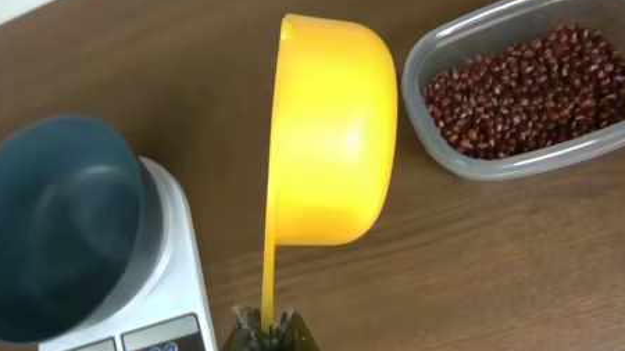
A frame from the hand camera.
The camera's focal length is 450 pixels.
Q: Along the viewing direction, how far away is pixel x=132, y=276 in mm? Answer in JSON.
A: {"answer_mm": 298}
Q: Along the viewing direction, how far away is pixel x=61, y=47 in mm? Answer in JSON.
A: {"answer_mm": 504}
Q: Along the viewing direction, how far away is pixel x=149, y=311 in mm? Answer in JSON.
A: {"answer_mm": 355}
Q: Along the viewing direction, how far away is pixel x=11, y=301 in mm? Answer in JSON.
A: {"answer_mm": 331}
